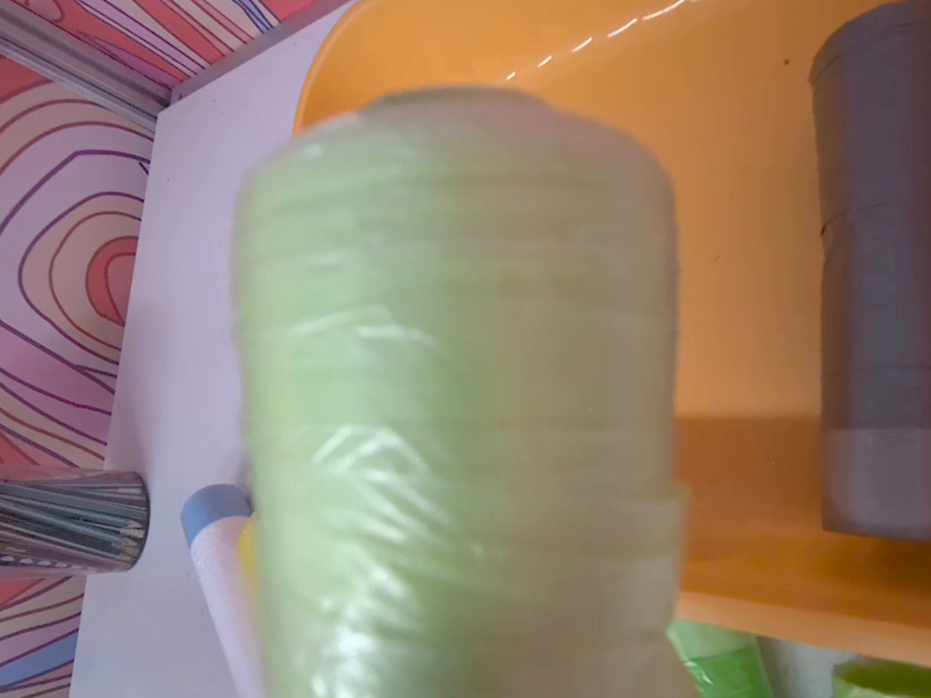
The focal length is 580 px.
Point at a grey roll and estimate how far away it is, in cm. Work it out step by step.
Position in the image: (901, 101)
Endpoints: (903, 1), (919, 539)
Span in the image = sqrt((919 - 903)**2 + (539 - 1)**2) = 538 px
Real span ~ 14.5 cm
Depth = focal length * real span / span in the image = 580 * 14.5 / 538 = 15.6 cm
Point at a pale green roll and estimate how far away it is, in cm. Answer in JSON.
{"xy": [374, 293], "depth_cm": 5.8}
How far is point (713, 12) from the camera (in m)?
0.250
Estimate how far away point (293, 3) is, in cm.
49.5
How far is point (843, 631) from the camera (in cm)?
14.2
